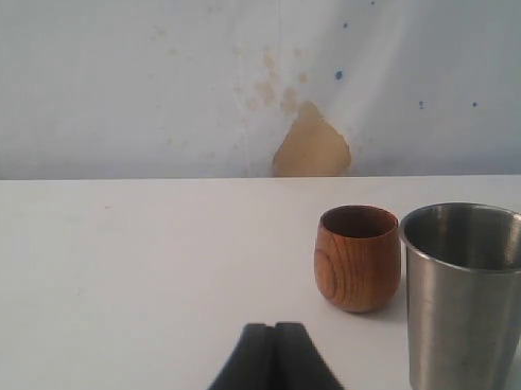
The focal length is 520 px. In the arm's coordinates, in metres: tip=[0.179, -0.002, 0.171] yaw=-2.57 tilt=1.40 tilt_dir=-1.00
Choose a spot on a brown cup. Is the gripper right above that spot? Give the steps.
Brown cup: at (357, 256)
Going straight down, the gripper lands: below the image
Gap right in the image ≈ 0.068 m
Gap up in the image ≈ 0.245 m
Image right, in the arm's axes = (cos(yaw), sin(yaw)) = (cos(-2.57), sin(-2.57)) = (-0.841, -0.541)
Image up, in the arm's axes = (-sin(yaw), cos(yaw)) = (0.541, -0.841)
Move = gap right × image right + gap up × image up = 0.068 × (-0.841, -0.541) + 0.245 × (0.541, -0.841) = (0.075, -0.243) m
New position = tip + move = (0.179, -0.002) + (0.075, -0.243) = (0.254, -0.245) m
Distance to move = √(0.075² + (-0.243)²) = 0.254 m
Lined up (within 0.02 m)? 0.254 ≥ 0.02, so no
